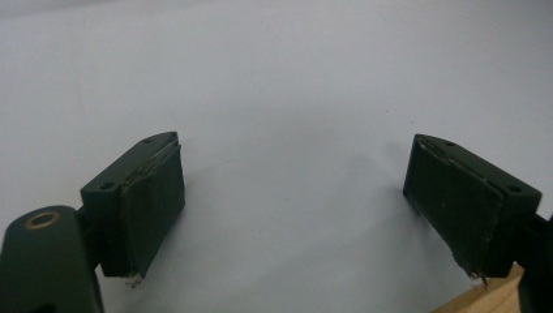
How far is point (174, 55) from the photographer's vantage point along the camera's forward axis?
5.90 inches

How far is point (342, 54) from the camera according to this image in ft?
0.50

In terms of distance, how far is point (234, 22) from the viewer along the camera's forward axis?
167 mm

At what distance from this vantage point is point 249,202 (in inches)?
4.16

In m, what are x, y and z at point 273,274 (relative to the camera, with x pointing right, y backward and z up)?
(-0.001, -0.092, -0.039)

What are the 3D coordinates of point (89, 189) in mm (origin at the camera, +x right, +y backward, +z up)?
(-40, -60, -7)

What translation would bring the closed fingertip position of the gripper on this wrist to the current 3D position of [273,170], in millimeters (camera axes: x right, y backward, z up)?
(-11, -2, -3)

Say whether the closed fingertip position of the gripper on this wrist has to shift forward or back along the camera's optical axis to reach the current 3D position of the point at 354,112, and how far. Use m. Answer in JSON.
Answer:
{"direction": "forward", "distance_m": 0.019}

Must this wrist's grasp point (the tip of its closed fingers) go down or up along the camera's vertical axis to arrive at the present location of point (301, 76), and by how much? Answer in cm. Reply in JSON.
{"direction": "up", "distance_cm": 4.3}

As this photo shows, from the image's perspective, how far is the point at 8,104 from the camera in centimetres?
12.9

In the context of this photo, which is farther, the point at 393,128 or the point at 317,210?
the point at 393,128

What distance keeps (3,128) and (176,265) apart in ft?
0.33

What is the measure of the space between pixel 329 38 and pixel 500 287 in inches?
5.38

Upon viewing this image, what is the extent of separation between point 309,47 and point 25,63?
0.15m

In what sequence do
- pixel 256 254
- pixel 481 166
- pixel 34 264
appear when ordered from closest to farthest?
pixel 34 264 < pixel 481 166 < pixel 256 254

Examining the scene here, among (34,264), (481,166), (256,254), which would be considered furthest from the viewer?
(256,254)

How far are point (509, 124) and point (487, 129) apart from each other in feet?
0.04

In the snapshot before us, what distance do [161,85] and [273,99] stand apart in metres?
0.06

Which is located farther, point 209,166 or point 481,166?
point 209,166

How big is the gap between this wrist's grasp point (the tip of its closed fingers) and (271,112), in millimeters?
31

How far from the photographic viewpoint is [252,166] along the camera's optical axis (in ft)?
0.38

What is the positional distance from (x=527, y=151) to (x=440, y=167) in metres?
0.07

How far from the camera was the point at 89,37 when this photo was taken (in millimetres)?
157

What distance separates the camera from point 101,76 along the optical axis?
0.14 m

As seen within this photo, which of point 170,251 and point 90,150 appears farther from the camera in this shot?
point 90,150

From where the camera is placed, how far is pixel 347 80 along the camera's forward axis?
14.3cm

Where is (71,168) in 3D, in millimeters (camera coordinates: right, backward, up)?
(-82, -111, -5)
